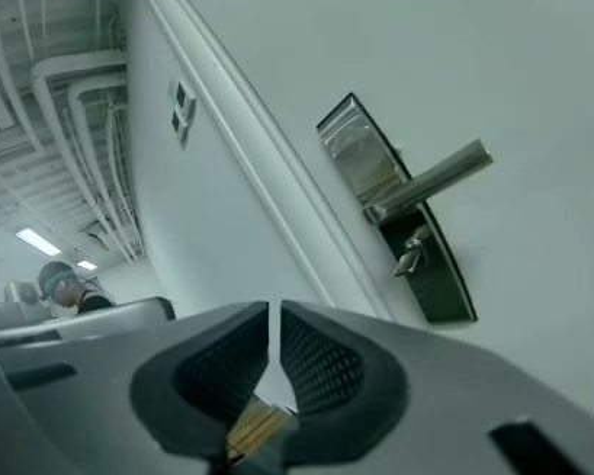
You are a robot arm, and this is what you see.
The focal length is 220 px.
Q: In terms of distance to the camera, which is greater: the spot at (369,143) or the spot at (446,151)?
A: the spot at (369,143)
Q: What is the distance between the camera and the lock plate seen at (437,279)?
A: Somewhere near 0.260 m.
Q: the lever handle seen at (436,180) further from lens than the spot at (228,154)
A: no
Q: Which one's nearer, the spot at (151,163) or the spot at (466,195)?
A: The spot at (466,195) is nearer the lens.
